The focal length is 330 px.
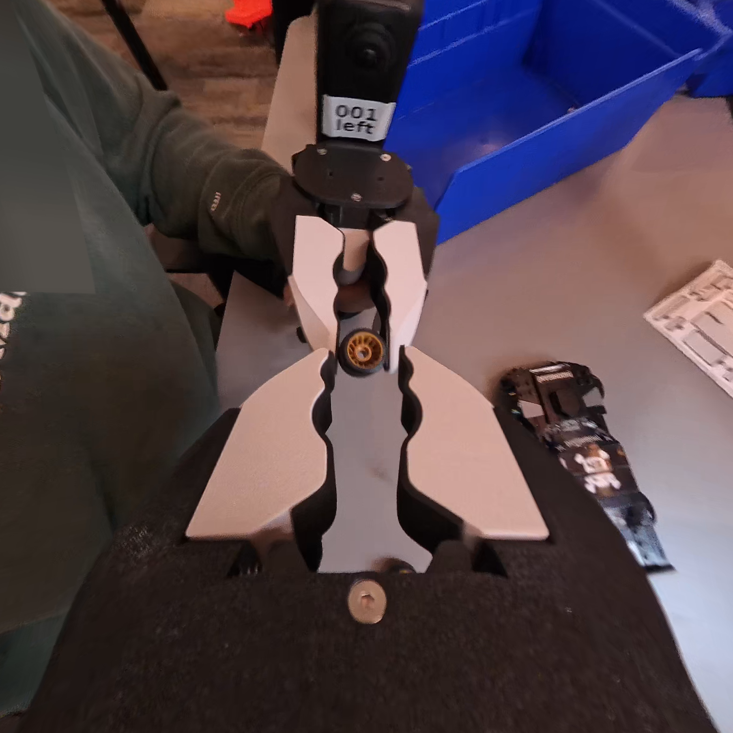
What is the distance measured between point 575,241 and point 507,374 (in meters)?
0.172

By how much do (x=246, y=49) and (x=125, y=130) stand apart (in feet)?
6.494

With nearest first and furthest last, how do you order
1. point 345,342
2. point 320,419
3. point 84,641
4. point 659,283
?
1. point 84,641
2. point 320,419
3. point 345,342
4. point 659,283

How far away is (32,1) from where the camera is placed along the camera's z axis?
224mm

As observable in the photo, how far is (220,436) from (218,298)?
1187 millimetres

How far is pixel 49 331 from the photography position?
192 millimetres

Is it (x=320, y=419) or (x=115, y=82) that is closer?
(x=320, y=419)

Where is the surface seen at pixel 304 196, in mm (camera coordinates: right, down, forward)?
(-36, -99, 194)

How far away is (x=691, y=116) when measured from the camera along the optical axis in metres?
0.389

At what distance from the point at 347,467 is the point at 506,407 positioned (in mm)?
151

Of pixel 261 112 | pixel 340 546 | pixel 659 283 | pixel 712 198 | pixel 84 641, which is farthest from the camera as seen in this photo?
pixel 261 112

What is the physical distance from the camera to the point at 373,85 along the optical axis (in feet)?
0.557

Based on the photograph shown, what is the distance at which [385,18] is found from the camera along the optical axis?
13.8 centimetres

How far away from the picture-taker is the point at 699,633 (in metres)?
0.229

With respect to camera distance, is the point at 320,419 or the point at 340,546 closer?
the point at 320,419

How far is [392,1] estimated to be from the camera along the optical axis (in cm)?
13.4

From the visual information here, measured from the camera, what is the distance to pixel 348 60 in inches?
6.17

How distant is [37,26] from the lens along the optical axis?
226mm

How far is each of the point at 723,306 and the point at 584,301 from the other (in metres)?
0.112

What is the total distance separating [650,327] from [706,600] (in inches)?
8.72

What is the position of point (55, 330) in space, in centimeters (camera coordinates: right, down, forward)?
(-18.5, -2.1, 19.5)

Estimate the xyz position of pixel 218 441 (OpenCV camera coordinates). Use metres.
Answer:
(-0.038, 0.019, 0.083)

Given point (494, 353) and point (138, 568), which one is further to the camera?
point (494, 353)
